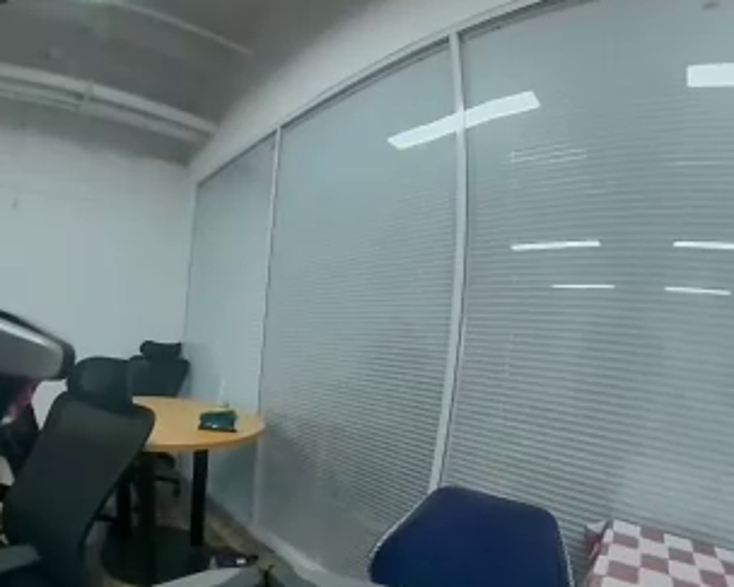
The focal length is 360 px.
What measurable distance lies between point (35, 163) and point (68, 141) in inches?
12.26

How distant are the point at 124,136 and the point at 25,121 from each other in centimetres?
77.1

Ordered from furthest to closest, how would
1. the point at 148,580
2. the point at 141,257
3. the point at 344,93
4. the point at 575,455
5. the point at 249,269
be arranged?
the point at 141,257
the point at 249,269
the point at 344,93
the point at 148,580
the point at 575,455

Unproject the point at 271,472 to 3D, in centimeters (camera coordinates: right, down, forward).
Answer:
(-48.1, 94.2, 175.5)

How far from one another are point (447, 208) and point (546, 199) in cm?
34.8

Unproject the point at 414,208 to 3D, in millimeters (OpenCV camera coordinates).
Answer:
(186, -330, 1510)

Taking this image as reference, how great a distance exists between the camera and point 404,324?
1440 millimetres

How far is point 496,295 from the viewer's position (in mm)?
1252

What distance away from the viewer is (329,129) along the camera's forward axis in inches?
74.56

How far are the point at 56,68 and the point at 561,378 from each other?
11.419 ft

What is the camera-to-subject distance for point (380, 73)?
5.716 ft

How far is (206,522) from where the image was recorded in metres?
1.76

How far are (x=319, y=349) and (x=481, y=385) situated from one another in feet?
2.50

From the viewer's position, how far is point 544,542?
0.68 metres

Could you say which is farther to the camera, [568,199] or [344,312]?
[344,312]

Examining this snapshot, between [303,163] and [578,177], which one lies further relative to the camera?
[303,163]

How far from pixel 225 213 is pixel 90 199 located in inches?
42.17

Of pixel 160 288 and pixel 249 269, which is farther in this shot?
pixel 160 288

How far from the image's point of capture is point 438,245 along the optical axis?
1.42 m

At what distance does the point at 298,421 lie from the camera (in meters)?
1.70

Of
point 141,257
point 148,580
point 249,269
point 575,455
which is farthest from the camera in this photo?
point 141,257

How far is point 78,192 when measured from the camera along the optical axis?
87.79 inches

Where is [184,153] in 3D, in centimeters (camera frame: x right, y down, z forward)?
(-146.2, -125.9, 290.1)
